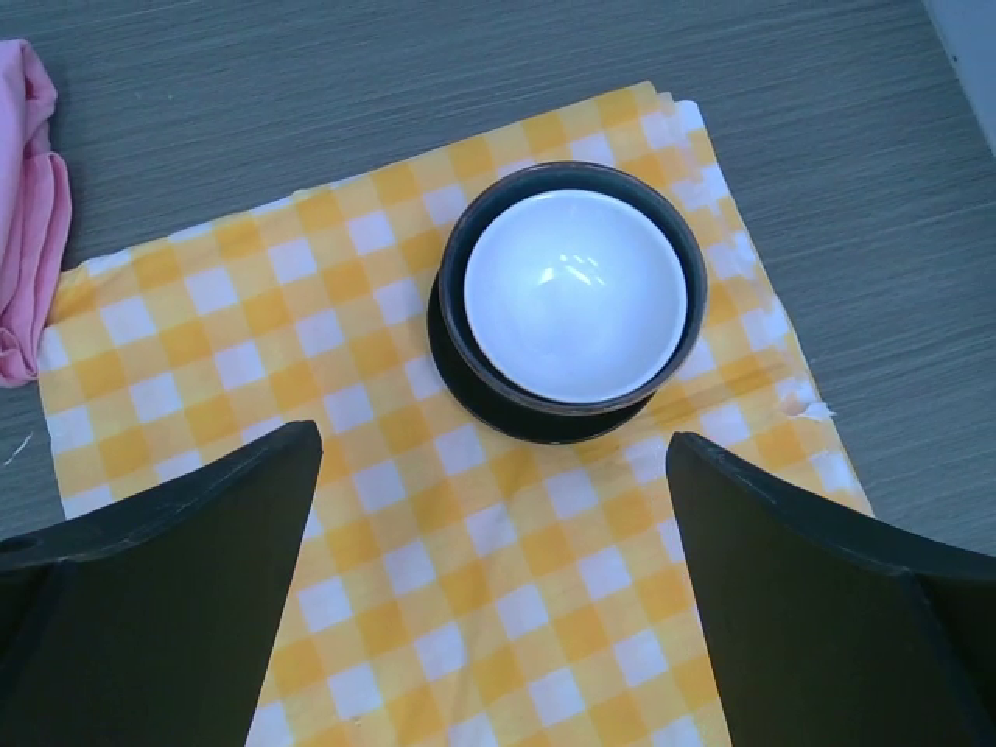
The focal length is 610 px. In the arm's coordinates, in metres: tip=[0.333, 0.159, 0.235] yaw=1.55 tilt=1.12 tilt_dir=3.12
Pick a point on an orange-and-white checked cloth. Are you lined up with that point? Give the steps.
Orange-and-white checked cloth: at (492, 592)
Where the gripper would land if it went straight down: (493, 491)
Gap right in the image ≈ 0.000 m
Gap up in the image ≈ -0.056 m
Image right, in the arm's axes = (cos(yaw), sin(yaw)) = (cos(1.55), sin(1.55)) = (0.021, 1.000)
Image up, in the arm's axes = (-sin(yaw), cos(yaw)) = (-1.000, 0.021)
Move = gap right * image right + gap up * image up = 0.000 * (0.021, 1.000) + (-0.056) * (-1.000, 0.021) = (0.056, -0.001) m
Target = tip + move = (0.333, 0.159) + (0.056, -0.001) = (0.389, 0.158) m
Length of the move = sqrt(0.056^2 + (-0.001)^2) = 0.056 m
Lined up (within 0.02 m)? 0.056 >= 0.02, so no
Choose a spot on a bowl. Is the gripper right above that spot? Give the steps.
Bowl: at (571, 273)
Where the gripper would land if it went straight down: (493, 491)
Gap right in the image ≈ 0.044 m
Gap up in the image ≈ 0.125 m
Image right, in the arm's axes = (cos(yaw), sin(yaw)) = (cos(1.55), sin(1.55)) = (0.021, 1.000)
Image up, in the arm's axes = (-sin(yaw), cos(yaw)) = (-1.000, 0.021)
Move = gap right * image right + gap up * image up = 0.044 * (0.021, 1.000) + 0.125 * (-1.000, 0.021) = (-0.124, 0.047) m
Target = tip + move = (0.333, 0.159) + (-0.124, 0.047) = (0.209, 0.206) m
Length of the move = sqrt((-0.124)^2 + 0.047^2) = 0.133 m
Lined up (within 0.02 m)? 0.133 >= 0.02, so no
